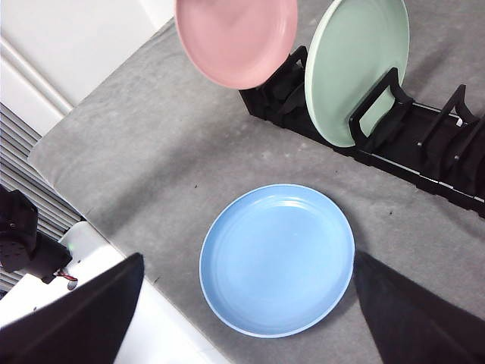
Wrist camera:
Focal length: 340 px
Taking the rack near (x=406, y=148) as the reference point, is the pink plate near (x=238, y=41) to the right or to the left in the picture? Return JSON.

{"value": "left"}

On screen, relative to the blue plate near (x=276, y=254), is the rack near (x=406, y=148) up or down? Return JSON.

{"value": "up"}

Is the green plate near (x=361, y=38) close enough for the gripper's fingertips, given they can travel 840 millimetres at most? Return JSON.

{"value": true}

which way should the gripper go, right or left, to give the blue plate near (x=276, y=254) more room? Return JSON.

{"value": "left"}

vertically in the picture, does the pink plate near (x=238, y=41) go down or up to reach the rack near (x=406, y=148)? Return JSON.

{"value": "down"}

